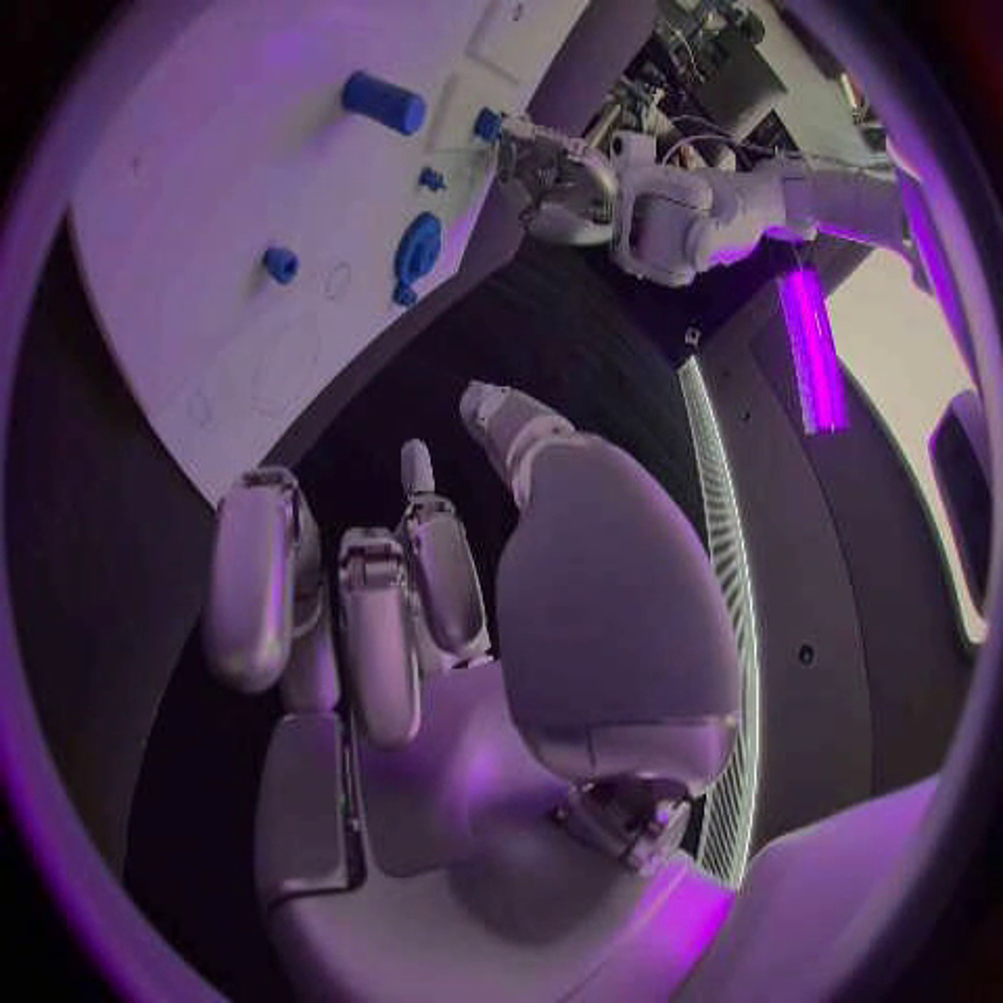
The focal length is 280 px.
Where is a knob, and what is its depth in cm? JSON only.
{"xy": [416, 251], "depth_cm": 22.2}
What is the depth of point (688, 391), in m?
2.54
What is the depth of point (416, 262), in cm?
23.1
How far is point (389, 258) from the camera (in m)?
0.21
